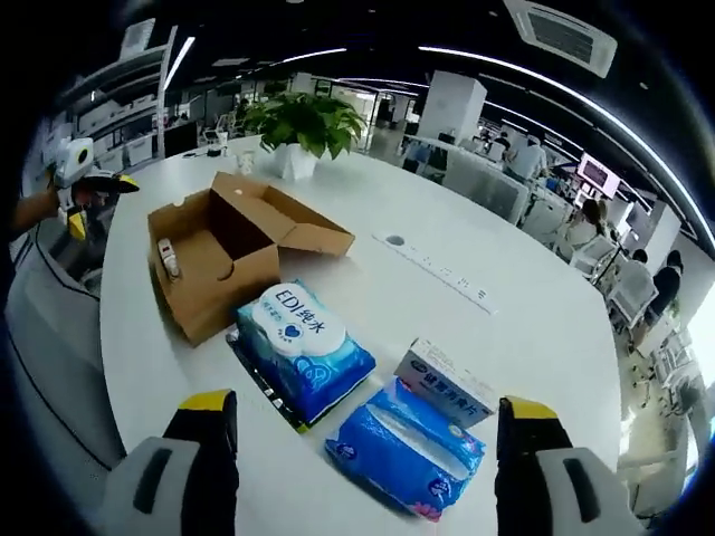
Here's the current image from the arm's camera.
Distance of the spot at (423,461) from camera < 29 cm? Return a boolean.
true
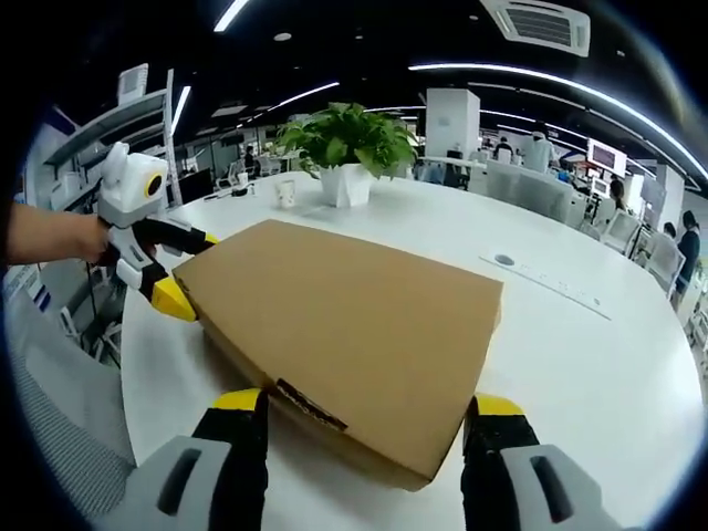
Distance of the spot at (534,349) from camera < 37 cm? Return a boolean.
true
